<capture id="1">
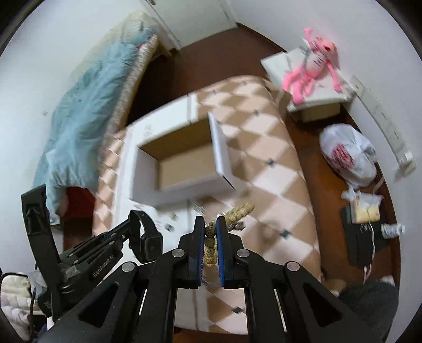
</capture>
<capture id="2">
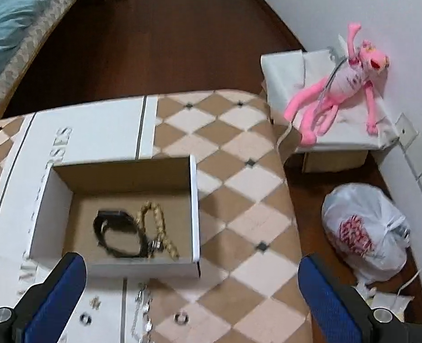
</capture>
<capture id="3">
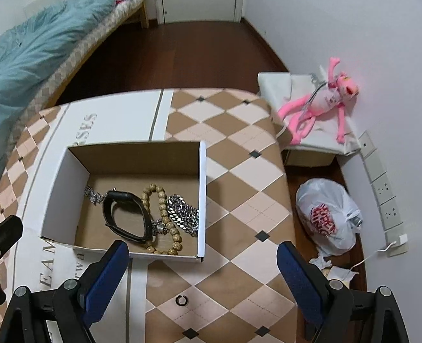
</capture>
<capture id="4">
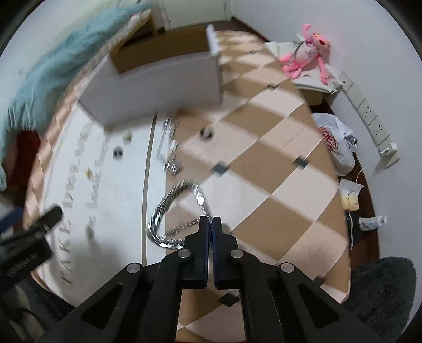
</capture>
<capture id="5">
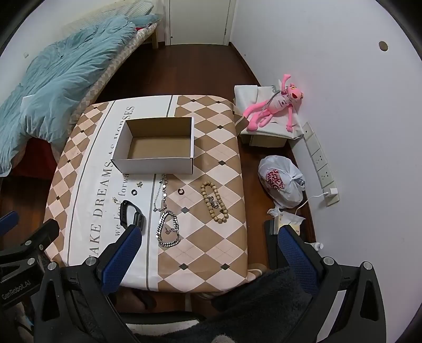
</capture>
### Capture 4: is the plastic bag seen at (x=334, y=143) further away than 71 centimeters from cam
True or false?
False.

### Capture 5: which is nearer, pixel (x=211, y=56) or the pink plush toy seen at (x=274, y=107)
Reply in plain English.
The pink plush toy seen at (x=274, y=107) is closest.

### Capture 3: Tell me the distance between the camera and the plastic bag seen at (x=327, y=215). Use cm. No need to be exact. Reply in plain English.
That's 51 centimeters.

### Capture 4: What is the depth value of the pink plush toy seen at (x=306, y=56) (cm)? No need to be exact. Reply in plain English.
I'd say 50 centimeters.

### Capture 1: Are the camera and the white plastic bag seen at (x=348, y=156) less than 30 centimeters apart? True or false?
False.

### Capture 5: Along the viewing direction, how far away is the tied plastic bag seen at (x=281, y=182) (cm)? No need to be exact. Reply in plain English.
Close to 69 centimeters.

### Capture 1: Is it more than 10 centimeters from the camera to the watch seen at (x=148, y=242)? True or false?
True.

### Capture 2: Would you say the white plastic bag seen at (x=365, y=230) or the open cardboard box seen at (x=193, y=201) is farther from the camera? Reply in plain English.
I'd go with the white plastic bag.

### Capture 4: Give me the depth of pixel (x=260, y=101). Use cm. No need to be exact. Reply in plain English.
18 centimeters or so.

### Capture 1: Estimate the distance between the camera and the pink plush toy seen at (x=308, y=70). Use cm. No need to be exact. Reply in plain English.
Approximately 53 centimeters.

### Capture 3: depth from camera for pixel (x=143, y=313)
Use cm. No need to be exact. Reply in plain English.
17 centimeters from the camera.

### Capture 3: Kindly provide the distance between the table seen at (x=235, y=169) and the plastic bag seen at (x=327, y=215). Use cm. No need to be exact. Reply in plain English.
I get 41 centimeters.

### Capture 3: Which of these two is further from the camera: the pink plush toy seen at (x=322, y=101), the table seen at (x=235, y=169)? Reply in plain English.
The pink plush toy is farther.

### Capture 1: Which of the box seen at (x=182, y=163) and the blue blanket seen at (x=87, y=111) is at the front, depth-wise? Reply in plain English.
I'd say the box.

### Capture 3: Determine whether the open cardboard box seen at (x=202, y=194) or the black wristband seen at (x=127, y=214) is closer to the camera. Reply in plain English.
Pretty sure it's the open cardboard box.

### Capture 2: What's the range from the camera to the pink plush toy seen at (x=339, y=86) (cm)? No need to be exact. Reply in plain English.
Roughly 77 centimeters from the viewpoint.

